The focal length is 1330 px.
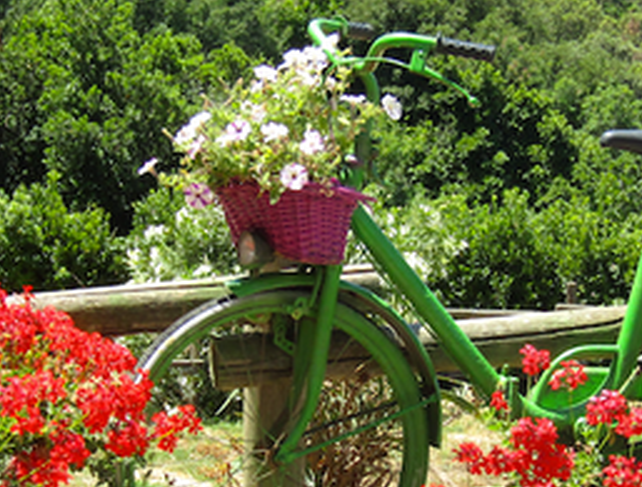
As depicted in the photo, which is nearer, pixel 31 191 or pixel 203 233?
pixel 203 233

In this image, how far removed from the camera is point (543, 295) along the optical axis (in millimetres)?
9487

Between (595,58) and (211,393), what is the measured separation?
84.3 ft

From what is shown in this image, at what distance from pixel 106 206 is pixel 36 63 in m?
4.27

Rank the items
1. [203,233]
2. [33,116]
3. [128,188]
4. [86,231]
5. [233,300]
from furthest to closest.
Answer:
[33,116], [128,188], [86,231], [203,233], [233,300]

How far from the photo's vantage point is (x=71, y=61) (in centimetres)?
1654

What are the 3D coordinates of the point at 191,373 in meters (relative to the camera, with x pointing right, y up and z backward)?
(-0.47, -0.47, -4.86)

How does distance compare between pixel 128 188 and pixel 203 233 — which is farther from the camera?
pixel 128 188

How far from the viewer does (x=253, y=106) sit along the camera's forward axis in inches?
146

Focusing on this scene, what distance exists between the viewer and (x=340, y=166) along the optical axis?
3834mm

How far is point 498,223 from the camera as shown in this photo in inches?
359

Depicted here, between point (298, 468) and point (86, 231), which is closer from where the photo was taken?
point (298, 468)

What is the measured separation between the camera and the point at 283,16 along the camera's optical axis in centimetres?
2684

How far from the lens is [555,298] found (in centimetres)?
960

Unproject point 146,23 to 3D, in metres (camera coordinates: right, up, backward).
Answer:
(-3.49, 4.38, -26.85)

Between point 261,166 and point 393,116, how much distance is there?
389mm

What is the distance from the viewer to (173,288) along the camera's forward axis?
13.8 feet

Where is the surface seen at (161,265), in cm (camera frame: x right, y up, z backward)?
(-93, -13, -776)

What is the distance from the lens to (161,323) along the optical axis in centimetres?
415

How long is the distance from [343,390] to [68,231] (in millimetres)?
5958

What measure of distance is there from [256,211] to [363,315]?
0.50 meters

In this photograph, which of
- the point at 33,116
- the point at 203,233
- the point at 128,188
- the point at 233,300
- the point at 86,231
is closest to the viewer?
the point at 233,300

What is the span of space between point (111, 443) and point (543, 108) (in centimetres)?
1597
